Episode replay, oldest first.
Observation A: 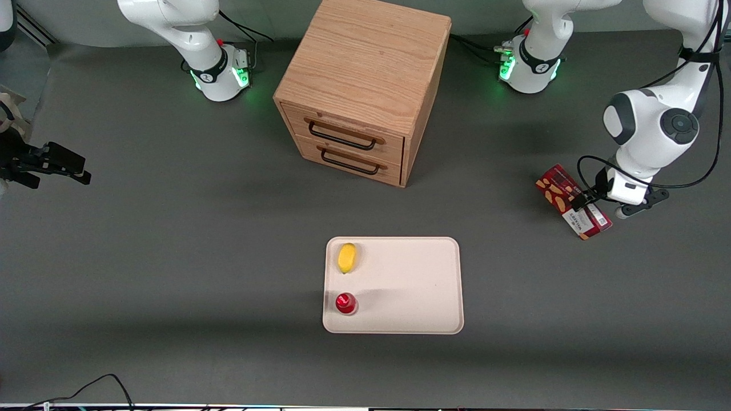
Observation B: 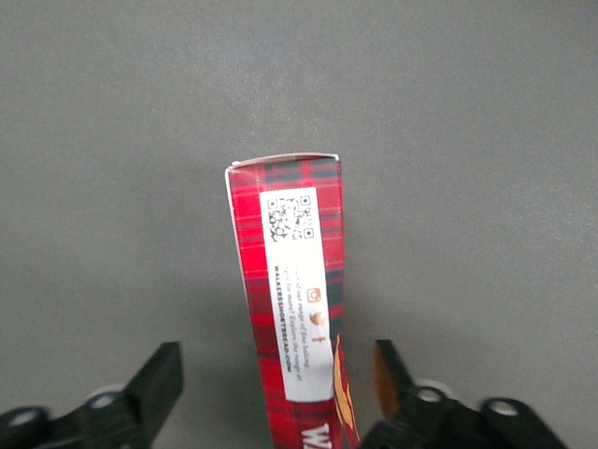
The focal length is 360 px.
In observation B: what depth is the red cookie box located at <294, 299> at around 12.7 cm
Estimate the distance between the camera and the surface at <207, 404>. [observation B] around 23.4 cm
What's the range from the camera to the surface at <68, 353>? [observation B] around 22.9 cm
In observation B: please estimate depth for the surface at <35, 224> around 22.3 cm
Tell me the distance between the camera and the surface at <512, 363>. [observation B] around 23.4 cm
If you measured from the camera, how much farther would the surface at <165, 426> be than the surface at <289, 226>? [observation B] around 10.9 cm
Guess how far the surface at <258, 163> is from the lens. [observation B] around 12.5 cm
